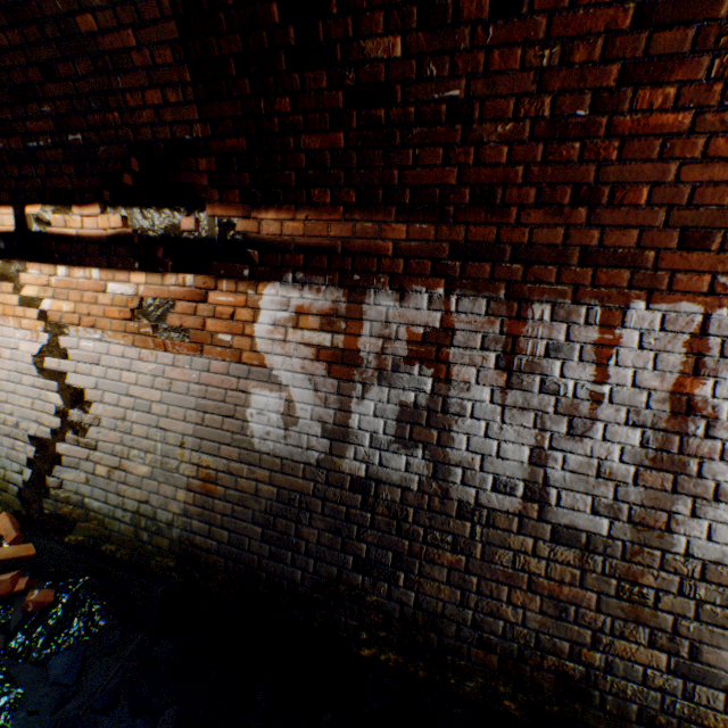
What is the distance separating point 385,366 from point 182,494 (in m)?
1.70

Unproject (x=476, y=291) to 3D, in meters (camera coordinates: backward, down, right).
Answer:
(-1.95, -0.39, 0.60)

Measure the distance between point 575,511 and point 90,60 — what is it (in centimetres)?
381

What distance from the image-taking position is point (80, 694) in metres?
2.08

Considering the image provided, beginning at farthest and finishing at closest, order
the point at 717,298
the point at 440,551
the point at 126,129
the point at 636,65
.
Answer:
the point at 126,129 → the point at 440,551 → the point at 717,298 → the point at 636,65

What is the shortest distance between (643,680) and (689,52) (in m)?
2.75

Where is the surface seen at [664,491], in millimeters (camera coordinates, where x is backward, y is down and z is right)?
(-1712, 602, 1415)

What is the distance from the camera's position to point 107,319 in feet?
9.08

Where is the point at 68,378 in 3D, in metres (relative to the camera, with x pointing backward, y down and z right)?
(-2.87, 0.11, -2.33)

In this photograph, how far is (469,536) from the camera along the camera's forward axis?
1.97 meters

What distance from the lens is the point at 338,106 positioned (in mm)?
1937

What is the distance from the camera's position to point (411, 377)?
207cm

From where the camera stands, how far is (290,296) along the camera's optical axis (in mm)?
2291

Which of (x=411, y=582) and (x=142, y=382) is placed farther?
(x=142, y=382)

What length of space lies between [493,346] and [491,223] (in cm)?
63

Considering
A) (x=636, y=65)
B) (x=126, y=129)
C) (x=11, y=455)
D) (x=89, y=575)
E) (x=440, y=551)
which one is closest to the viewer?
(x=636, y=65)

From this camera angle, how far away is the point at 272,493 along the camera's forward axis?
2.33 meters

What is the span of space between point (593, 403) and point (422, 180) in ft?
4.72

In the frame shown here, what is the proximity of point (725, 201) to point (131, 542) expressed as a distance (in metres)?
3.99

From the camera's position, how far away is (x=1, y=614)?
2.46 metres

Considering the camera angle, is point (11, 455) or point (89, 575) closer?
point (89, 575)

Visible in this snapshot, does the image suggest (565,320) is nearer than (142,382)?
Yes

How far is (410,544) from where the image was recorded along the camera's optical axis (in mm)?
2064
